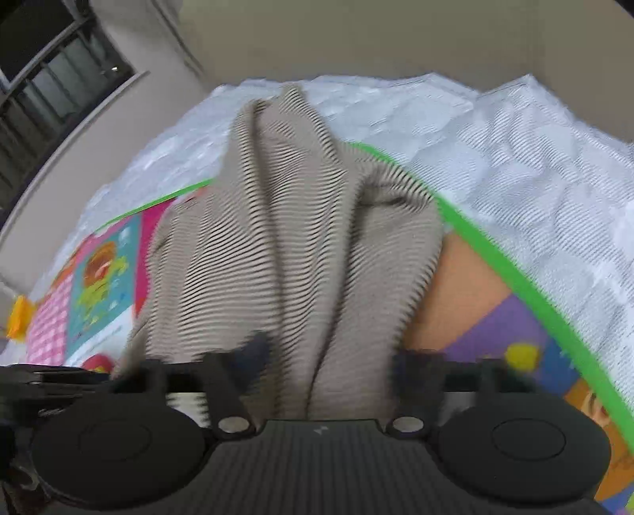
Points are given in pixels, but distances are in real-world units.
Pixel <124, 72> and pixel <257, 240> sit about 1.806 meters from each other.
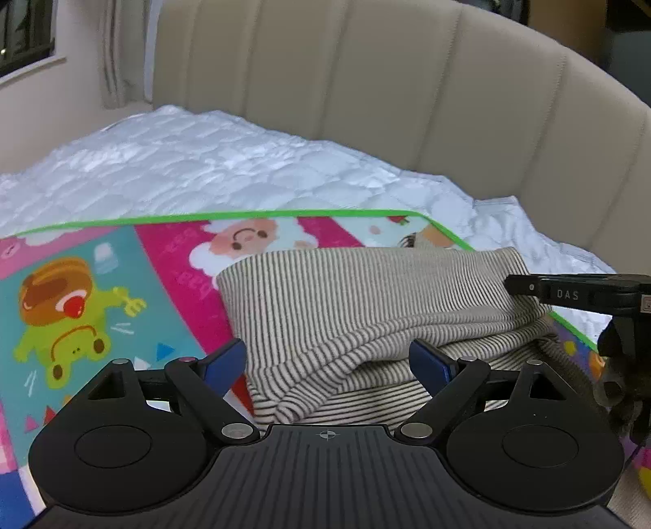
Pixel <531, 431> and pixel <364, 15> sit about 0.576 meters from each other.
